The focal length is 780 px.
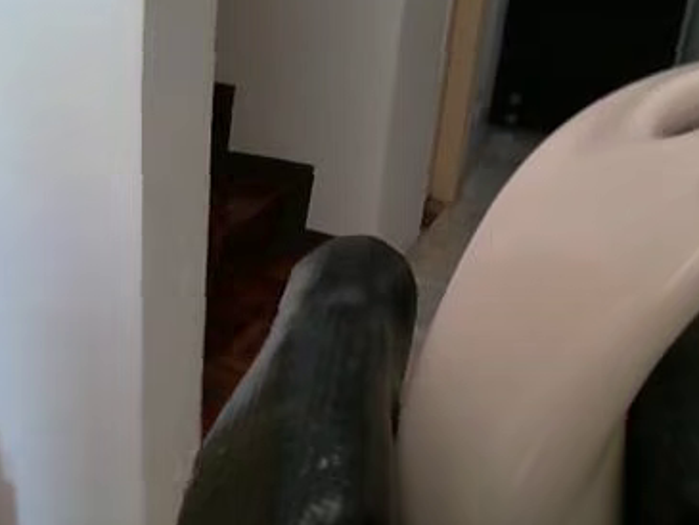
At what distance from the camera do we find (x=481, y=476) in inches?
2.38

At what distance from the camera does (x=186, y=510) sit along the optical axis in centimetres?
6.4

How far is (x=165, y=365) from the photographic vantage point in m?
0.96

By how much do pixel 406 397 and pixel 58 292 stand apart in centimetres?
91.2

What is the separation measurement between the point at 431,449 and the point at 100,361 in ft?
3.02

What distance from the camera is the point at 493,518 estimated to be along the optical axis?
60 millimetres

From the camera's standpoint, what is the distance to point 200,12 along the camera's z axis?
0.88 metres

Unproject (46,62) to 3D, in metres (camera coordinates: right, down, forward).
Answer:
(-0.323, -0.214, 0.824)

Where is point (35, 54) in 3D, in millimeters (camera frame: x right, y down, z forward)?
(-336, -222, 825)

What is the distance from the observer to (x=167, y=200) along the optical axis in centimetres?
88.8

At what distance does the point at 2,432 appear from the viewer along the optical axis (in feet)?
3.35

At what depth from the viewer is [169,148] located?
0.87 metres

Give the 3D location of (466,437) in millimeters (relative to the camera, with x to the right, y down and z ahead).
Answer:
(9, 14, 62)

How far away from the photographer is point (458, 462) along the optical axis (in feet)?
0.20

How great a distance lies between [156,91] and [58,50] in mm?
109

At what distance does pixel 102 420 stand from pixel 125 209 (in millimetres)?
280
